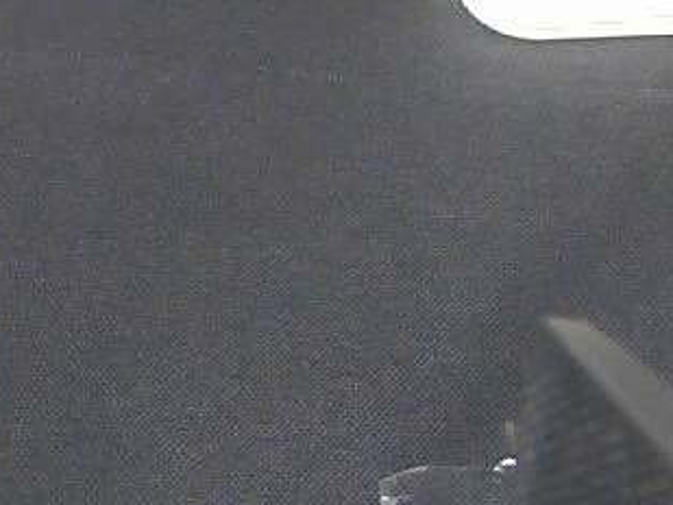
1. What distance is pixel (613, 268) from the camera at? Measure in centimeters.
Estimated at 39.4 cm.
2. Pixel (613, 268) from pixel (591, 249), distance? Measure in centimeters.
approx 1.0 cm
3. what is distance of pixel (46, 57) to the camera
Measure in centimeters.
I'd estimate 41.7 cm.
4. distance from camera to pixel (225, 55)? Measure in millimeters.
About 425 mm.
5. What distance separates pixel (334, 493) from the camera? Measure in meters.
0.349 m.
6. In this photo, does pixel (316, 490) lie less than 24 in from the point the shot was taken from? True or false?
true
